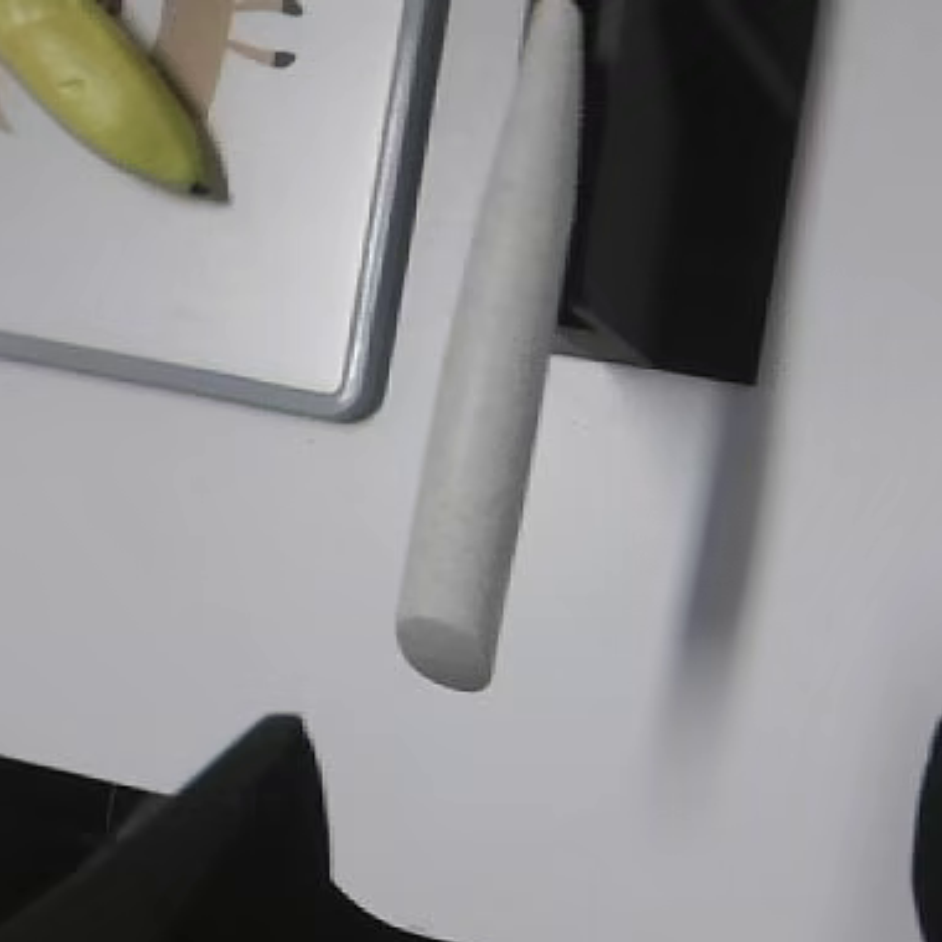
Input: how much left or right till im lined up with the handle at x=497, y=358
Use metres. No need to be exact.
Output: 0.02 metres to the left
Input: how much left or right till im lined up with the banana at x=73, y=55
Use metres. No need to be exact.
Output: 0.15 metres to the left
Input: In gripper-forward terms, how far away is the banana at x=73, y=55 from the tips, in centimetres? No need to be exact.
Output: 28 centimetres
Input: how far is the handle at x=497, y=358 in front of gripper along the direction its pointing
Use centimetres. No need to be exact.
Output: 12 centimetres
